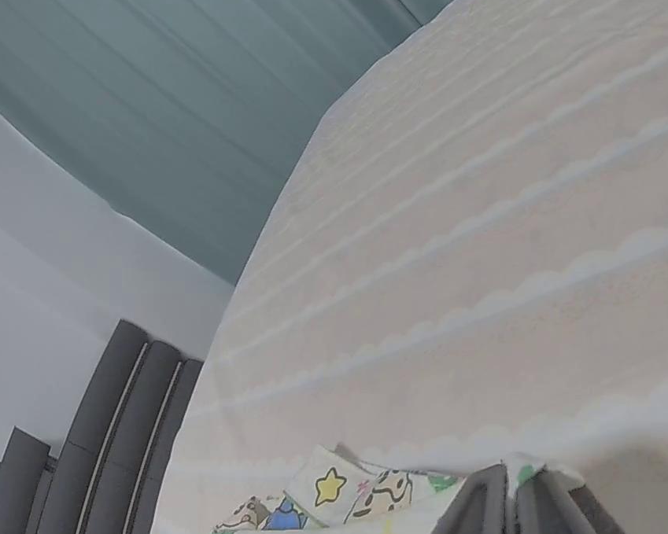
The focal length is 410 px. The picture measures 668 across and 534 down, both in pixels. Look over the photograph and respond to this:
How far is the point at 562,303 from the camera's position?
0.557ft

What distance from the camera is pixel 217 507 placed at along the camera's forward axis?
37.3cm

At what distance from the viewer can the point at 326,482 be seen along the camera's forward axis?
23.2cm

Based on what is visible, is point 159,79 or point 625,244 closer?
point 625,244

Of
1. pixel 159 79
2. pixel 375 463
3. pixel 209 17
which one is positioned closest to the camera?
pixel 375 463

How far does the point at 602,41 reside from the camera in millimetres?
263

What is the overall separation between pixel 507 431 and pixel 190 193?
201.9 cm

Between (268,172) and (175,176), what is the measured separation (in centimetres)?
46.8

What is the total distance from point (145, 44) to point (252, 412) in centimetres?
157.8

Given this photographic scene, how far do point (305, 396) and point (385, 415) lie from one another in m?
0.112

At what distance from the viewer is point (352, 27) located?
1.256 meters

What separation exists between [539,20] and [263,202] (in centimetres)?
164.7

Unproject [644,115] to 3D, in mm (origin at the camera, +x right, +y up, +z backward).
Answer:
(176, 93, -182)

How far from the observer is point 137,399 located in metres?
1.831

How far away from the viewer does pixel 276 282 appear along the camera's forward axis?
1.909 ft

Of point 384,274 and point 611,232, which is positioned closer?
point 611,232

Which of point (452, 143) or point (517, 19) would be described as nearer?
point (452, 143)

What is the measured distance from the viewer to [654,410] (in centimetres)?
10.8

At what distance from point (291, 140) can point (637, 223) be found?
1613mm

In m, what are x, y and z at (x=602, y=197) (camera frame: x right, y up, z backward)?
(0.139, 0.038, -0.181)

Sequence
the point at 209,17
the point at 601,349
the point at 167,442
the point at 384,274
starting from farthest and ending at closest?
the point at 167,442
the point at 209,17
the point at 384,274
the point at 601,349

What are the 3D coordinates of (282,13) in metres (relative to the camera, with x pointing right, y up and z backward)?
(-0.227, 0.831, -1.290)

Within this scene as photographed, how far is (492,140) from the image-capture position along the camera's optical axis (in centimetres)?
31.5
